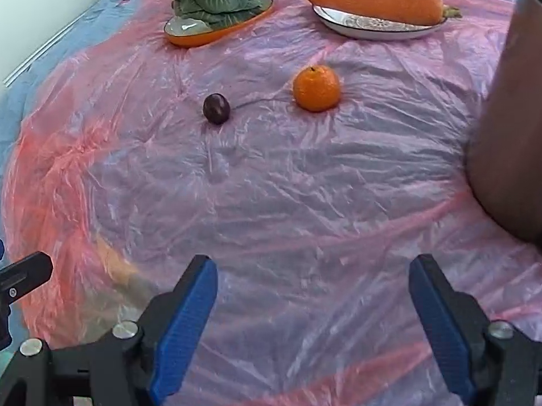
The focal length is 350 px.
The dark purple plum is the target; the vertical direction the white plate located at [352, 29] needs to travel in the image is down.
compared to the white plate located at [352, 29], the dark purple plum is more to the left in this shot.
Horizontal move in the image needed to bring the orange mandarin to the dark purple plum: left.
